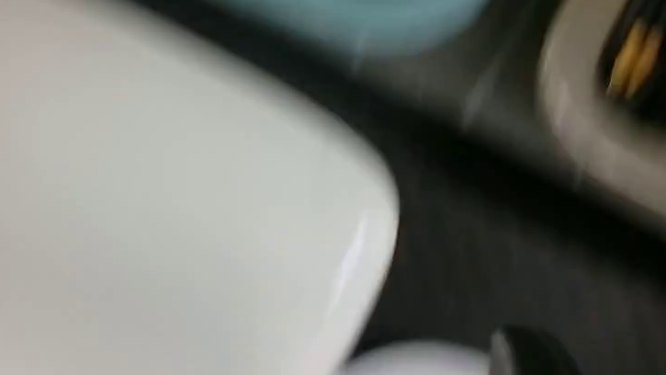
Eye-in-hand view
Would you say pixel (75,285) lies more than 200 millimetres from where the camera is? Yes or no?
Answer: Yes
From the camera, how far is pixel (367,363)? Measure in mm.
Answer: 299 millimetres
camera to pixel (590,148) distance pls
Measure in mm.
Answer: 225 millimetres
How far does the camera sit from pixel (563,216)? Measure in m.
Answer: 0.313 metres
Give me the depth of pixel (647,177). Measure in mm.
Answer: 224 millimetres
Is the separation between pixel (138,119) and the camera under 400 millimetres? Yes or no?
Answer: Yes
